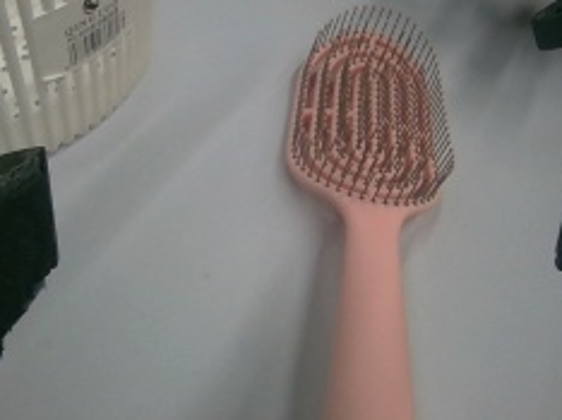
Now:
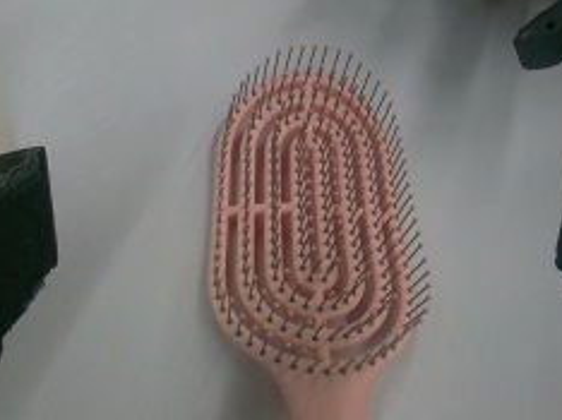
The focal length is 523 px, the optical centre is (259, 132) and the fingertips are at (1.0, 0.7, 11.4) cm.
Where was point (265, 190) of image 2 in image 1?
[334, 101]
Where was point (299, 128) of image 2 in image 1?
[362, 67]
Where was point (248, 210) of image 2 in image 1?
[320, 111]
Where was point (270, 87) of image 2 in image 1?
[343, 38]
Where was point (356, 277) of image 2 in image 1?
[398, 161]
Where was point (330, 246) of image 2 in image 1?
[380, 140]
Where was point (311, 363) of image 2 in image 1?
[361, 195]
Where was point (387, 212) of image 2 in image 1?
[425, 133]
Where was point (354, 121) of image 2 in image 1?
[404, 69]
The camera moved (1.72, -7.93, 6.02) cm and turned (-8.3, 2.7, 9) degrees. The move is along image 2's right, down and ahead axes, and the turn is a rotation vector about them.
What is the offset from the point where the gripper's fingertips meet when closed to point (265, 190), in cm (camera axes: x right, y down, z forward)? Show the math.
In image 1: (334, 101)
Lens distortion: small
With the camera's turn undone = (334, 101) rotated by (8.3, -2.7, -9) degrees = (298, 15)
Parallax in y = 15 - 190 = -175 px
Pixels from centre = 15 - 132 = -117 px
Depth = (focal length · move down - pixels from centre · move ahead) / parallax = (523 · (-7.93) - (-117) · 6.02) / (-175) = (-4147.39 - (-704.34)) / (-175) = -3443.05 / (-175) = 19.7 cm
Right of the camera = (x - centre x) · depth / focal length = (265 - 259) · 19.7 / 523 = 0.2 cm
Down from the camera = (y - centre y) · depth / focal length = (190 - 132) · 19.7 / 523 = 2.2 cm
From the fingertips = (right, down, depth) - fingertips = (0.2, 2.2, 19.7) - (1.0, 0.7, 11.4) = (-0.8, 1.5, 8.3) cm
Would the fingertips close on that exact spot? no
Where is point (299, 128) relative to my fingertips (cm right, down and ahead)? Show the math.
In image 1: (362, 67)
Lens distortion: small
With the camera's turn undone = (362, 67) rotated by (8.3, -2.7, -9) degrees = (322, -25)
Parallax in y = -25 - 128 = -153 px
Pixels from centre = -25 - 132 = -157 px
Depth = (focal length · move down - pixels from centre · move ahead) / parallax = (523 · (-7.93) - (-157) · 6.02) / (-153) = (-4147.39 - (-945.14)) / (-153) = -3202.25 / (-153) = 20.9 cm
Right of the camera = (x - centre x) · depth / focal length = (299 - 259) · 20.9 / 523 = 1.6 cm
Down from the camera = (y - centre y) · depth / focal length = (128 - 132) · 20.9 / 523 = -0.2 cm
From the fingertips = (right, down, depth) - fingertips = (1.6, -0.2, 20.9) - (1.0, 0.7, 11.4) = (0.6, -0.9, 9.5) cm
Would the fingertips close on that exact spot? no
